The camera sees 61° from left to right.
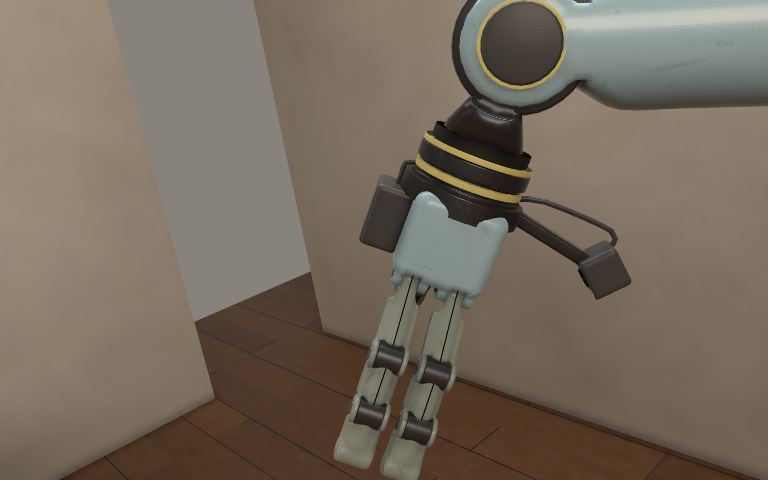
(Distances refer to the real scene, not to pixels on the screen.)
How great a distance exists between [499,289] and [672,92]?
5.672 ft

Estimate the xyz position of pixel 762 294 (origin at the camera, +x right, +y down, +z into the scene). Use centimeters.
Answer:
(83.1, 12.0, 144.6)

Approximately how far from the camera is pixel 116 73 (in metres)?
2.09

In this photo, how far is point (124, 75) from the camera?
210.3cm

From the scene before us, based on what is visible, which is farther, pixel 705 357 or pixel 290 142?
pixel 290 142

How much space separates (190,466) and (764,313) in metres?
1.65

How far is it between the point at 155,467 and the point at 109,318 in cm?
49.9

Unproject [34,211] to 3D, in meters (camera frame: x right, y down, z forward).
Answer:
(-1.045, -0.085, 1.968)

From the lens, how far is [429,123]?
2012 mm

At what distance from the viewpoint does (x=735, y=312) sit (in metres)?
1.50

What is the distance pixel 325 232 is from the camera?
2.61m

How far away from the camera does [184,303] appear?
232.4 centimetres

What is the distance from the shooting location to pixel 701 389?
5.337ft

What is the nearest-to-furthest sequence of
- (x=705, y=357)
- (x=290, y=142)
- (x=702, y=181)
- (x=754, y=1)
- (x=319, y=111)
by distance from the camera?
(x=754, y=1) < (x=702, y=181) < (x=705, y=357) < (x=319, y=111) < (x=290, y=142)

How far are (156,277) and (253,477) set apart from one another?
29.84 inches

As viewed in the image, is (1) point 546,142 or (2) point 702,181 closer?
(2) point 702,181

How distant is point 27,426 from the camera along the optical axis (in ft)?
6.62

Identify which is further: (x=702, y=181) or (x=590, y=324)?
(x=590, y=324)

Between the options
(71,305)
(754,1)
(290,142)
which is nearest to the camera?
(754,1)

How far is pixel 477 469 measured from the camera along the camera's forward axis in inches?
70.92

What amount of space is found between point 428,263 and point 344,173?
2074 millimetres

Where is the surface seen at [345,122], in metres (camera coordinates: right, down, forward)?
(-0.135, -0.411, 2.303)

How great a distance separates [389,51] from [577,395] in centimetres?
118.0
